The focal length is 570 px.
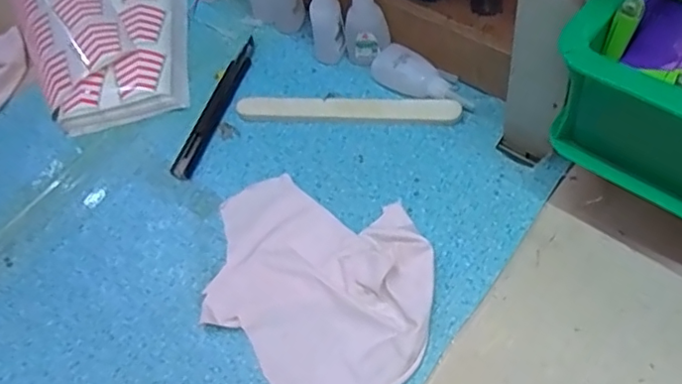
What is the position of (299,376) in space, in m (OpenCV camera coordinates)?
(-0.024, 0.112, 0.348)

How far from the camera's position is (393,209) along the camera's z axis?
0.394 meters

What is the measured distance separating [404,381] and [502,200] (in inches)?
5.53

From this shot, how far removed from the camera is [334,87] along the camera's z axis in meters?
0.467

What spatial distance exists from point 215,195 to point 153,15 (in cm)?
19.2

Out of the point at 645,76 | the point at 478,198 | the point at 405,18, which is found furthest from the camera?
the point at 405,18

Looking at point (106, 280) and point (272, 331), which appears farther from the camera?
point (106, 280)

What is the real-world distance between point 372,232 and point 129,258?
0.569 feet

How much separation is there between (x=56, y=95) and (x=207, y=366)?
27.3 centimetres

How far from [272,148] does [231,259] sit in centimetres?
9.6

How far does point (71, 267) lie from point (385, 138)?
0.241m

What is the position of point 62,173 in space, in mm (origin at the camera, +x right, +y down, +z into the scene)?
(-214, -14, 469)

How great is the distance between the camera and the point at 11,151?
48.6 cm

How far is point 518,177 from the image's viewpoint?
39.5cm

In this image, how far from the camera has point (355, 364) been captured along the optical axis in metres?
0.345

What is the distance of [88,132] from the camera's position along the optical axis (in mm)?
483

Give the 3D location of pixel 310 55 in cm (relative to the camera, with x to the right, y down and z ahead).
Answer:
(-2.4, -11.6, 49.5)

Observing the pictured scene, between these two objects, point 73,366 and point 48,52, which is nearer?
point 73,366

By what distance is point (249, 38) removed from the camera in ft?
1.691

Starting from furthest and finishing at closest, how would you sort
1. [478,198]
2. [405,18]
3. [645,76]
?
[405,18]
[478,198]
[645,76]

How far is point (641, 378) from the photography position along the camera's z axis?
310 mm

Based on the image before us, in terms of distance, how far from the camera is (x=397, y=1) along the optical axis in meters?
0.430

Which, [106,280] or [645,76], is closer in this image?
[645,76]
